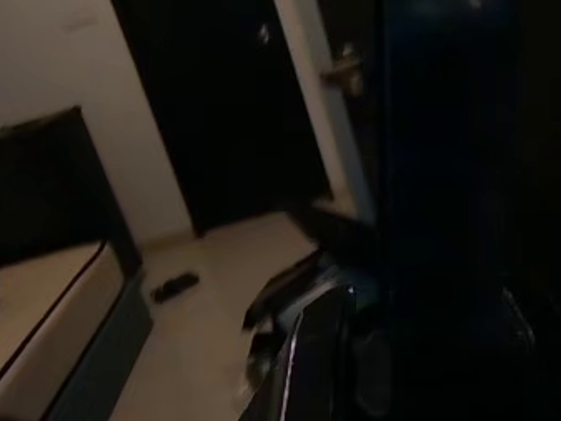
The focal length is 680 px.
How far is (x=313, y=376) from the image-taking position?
0.255 feet

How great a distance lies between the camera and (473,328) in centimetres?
7.1

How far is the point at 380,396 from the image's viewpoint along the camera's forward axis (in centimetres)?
7.6

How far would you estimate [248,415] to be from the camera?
89 mm

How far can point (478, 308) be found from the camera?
0.231ft

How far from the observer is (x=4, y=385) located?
1.359 metres
